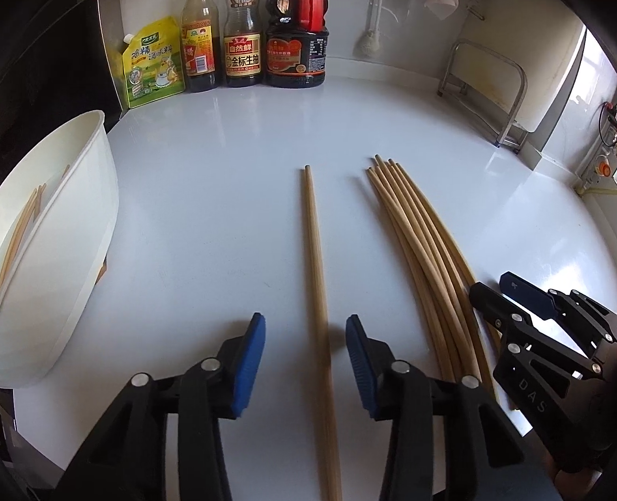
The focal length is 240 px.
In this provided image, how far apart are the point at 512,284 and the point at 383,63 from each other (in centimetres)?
47.6

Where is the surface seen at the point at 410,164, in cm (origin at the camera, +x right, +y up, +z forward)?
(10.5, 9.0, 22.3)

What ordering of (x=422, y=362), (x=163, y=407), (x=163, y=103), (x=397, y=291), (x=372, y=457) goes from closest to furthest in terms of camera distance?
(x=163, y=407), (x=372, y=457), (x=422, y=362), (x=397, y=291), (x=163, y=103)

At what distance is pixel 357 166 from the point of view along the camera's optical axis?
0.691 ft

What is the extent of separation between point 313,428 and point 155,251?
15.2 centimetres

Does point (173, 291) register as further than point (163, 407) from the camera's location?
Yes

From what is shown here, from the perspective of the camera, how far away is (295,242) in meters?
0.159

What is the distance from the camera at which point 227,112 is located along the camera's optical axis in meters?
0.268

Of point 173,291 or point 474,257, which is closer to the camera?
point 173,291

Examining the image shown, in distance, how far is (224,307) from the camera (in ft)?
0.429

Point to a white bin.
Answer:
(70, 251)

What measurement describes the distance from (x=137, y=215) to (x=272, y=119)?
186 millimetres

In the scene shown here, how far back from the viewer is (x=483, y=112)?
0.347 metres

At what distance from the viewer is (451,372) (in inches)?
4.36

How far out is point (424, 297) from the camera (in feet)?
0.454

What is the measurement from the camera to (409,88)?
404 millimetres

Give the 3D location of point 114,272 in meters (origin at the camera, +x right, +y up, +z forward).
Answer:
(-0.143, -0.014, 0.136)

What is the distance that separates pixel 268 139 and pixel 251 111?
84 millimetres
